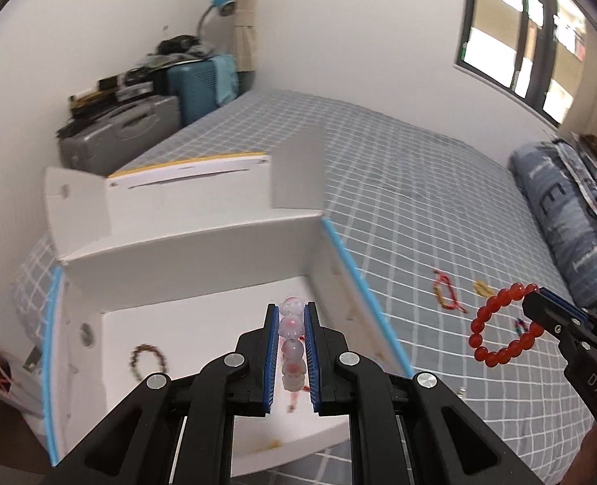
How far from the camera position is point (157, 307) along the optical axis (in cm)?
30.7

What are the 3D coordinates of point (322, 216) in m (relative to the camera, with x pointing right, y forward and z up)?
(0.029, 0.306, 0.031)

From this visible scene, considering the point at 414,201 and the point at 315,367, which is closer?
the point at 315,367

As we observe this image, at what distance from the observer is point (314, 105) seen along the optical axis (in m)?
1.02

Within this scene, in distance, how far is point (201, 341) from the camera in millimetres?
288

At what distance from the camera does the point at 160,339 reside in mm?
277

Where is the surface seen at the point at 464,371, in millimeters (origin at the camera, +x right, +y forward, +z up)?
(261, 291, -195)

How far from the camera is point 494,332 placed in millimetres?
344

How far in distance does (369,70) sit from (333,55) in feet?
0.61

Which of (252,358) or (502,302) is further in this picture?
(502,302)

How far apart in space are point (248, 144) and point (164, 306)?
0.59 meters

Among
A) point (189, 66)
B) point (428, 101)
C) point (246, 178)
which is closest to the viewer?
point (246, 178)

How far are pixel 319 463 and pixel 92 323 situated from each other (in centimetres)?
33.5

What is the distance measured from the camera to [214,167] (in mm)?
457

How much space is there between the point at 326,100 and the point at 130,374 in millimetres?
1226

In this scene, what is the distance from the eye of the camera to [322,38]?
0.90 meters

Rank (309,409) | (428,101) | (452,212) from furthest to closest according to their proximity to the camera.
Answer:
(428,101) → (452,212) → (309,409)

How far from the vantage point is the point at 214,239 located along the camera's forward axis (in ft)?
0.89

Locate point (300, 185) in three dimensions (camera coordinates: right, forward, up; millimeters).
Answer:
(3, 371, 86)

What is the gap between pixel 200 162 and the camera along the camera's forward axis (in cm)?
44.6

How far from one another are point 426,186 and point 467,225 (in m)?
0.19

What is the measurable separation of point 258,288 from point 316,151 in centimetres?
20.7

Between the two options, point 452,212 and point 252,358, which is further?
point 452,212
